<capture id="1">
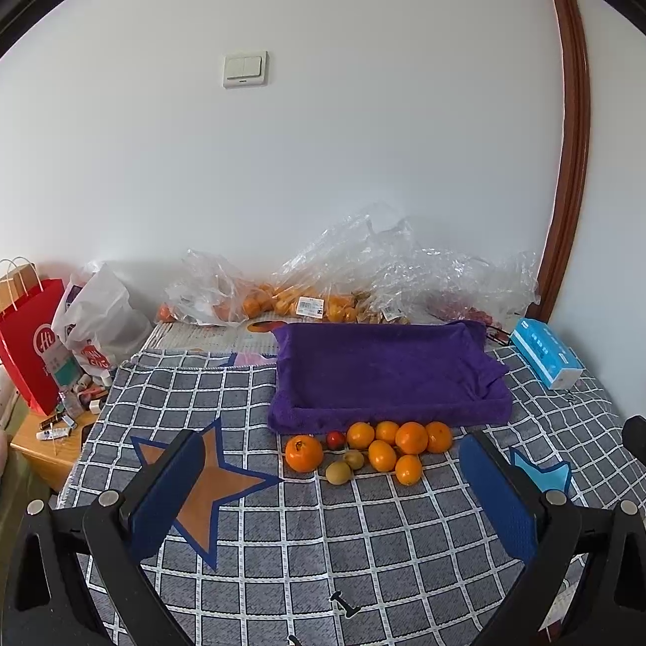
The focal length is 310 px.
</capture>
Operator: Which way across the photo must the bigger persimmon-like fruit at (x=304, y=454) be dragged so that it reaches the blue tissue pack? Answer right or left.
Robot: right
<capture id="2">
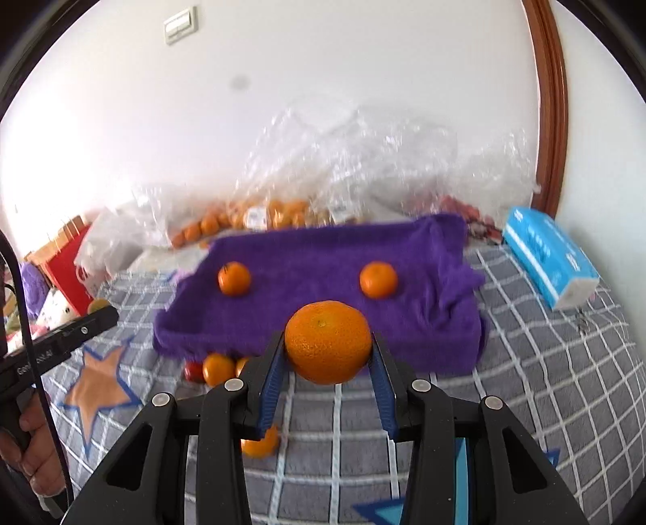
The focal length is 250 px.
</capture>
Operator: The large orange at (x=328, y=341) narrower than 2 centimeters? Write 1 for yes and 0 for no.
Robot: 0
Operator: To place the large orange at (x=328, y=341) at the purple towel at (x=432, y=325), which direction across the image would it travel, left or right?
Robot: right
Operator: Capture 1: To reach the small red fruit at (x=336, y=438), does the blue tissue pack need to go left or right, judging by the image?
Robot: left
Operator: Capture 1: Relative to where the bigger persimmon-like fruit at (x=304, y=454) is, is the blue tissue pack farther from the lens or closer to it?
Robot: farther
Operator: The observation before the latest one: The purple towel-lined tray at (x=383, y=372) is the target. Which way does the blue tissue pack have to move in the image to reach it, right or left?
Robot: left
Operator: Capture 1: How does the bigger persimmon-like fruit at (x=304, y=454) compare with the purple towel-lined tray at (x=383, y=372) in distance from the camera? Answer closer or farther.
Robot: closer
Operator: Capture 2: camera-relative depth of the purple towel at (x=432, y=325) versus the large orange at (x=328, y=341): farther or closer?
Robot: farther
